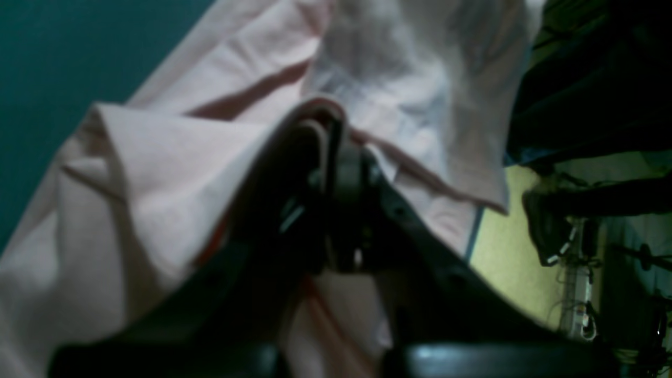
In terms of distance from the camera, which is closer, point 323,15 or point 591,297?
point 323,15

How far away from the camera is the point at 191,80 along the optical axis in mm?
127

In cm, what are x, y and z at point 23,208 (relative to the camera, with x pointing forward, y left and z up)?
(10.4, 11.8, -0.6)

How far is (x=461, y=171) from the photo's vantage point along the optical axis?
7.93 inches

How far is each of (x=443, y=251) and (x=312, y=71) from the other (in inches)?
4.88

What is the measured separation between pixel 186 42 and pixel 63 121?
0.061 m

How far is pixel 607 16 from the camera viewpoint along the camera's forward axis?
24.41 inches

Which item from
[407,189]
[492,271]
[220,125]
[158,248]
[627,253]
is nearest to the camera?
[158,248]

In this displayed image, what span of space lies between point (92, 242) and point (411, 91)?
0.185 m

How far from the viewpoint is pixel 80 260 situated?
0.102 m

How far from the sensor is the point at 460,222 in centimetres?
19.6

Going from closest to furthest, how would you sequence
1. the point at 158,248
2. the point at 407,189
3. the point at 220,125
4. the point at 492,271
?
the point at 158,248
the point at 220,125
the point at 407,189
the point at 492,271

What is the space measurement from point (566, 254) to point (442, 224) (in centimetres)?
191.7

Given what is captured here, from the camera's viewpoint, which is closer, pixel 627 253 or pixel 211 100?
pixel 211 100

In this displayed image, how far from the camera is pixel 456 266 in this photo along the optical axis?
6.6cm

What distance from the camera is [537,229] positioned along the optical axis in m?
1.548

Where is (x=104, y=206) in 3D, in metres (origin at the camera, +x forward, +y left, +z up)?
(0.104, 0.087, -0.005)

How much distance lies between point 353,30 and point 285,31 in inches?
1.71

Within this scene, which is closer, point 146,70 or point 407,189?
point 146,70

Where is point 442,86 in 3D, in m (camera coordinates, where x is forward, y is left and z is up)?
(0.207, -0.074, 0.077)

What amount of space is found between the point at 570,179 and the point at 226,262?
229.9 cm

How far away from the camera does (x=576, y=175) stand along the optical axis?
6.075 ft

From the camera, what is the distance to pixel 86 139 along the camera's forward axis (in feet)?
0.366
